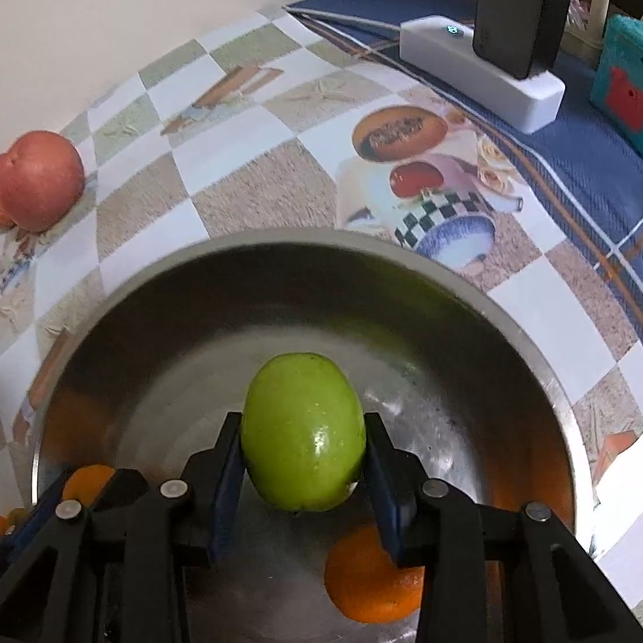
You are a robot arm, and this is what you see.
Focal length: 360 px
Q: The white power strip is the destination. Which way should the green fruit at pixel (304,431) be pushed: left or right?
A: right
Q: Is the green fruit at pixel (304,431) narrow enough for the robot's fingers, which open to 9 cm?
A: yep
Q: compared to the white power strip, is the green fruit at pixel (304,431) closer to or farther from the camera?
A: closer
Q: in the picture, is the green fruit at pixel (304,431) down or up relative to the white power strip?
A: down
